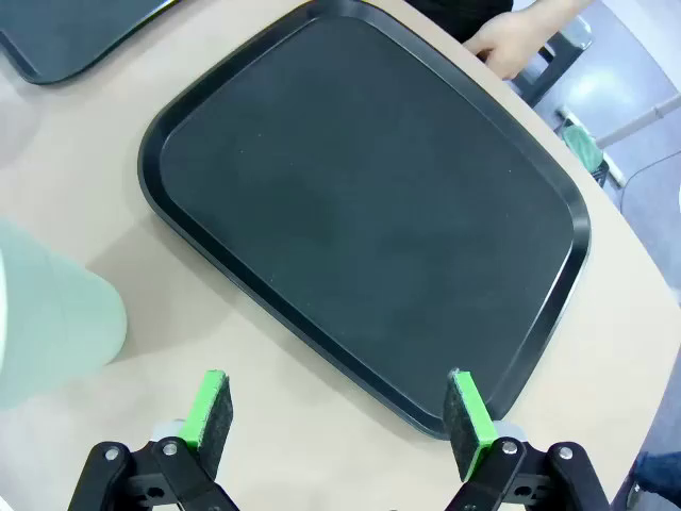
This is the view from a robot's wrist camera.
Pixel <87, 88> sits 0.250 m from the camera.
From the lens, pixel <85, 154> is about 0.244 m away.
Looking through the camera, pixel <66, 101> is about 0.244 m away.
